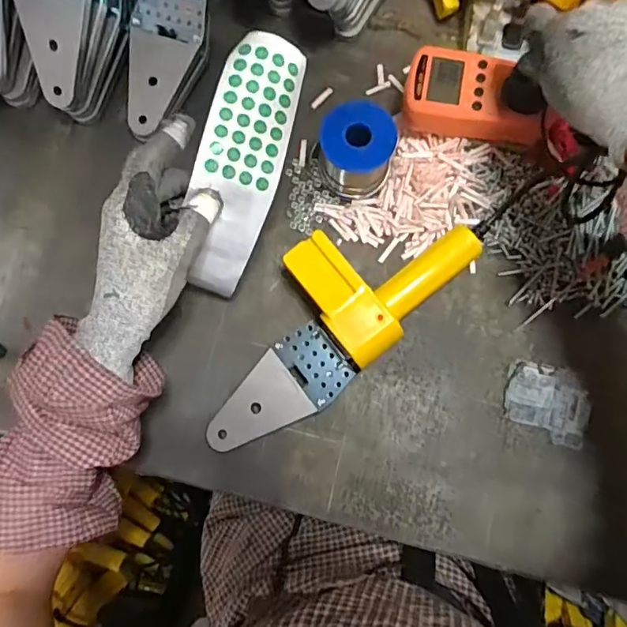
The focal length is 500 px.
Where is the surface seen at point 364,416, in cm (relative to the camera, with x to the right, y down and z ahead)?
(4.5, 9.2, 44.1)

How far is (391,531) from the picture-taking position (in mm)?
417

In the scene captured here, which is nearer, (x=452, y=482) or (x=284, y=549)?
(x=452, y=482)

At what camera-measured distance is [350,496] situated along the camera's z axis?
427mm

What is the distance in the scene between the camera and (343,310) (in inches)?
16.11

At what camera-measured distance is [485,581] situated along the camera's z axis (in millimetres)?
542

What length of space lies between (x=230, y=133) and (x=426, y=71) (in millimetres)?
192

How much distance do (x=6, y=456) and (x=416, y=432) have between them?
1.047 ft

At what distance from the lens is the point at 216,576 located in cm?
62.4

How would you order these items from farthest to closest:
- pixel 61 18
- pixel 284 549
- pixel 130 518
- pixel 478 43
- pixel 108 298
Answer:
pixel 130 518
pixel 284 549
pixel 478 43
pixel 61 18
pixel 108 298

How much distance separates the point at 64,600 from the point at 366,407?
28.55 inches

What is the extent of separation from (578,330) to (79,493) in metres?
0.437

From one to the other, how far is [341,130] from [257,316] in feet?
0.593

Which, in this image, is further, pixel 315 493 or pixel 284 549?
pixel 284 549

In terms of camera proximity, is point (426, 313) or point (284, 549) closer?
point (426, 313)

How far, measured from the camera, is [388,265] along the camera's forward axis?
1.539 feet

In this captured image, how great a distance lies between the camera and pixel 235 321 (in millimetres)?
458

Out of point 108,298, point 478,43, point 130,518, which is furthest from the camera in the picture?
point 130,518

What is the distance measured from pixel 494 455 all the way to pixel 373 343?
0.497 ft

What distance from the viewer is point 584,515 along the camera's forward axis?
423 millimetres

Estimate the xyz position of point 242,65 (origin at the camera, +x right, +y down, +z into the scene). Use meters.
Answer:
(-0.052, -0.182, 0.364)

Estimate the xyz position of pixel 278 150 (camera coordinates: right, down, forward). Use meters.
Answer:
(-0.026, -0.123, 0.373)

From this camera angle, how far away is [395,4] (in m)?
0.524
